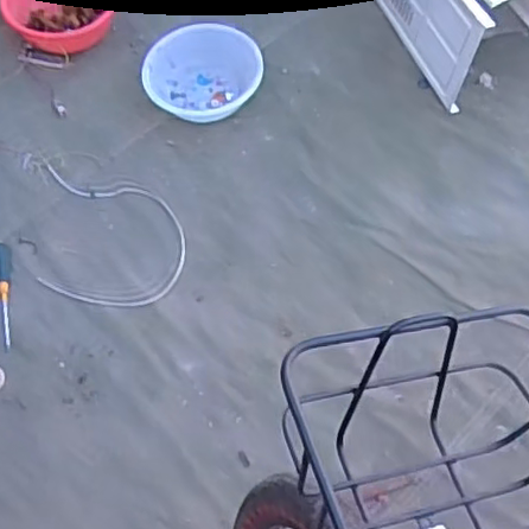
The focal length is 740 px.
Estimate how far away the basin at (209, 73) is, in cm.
151.9
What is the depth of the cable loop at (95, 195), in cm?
136.9
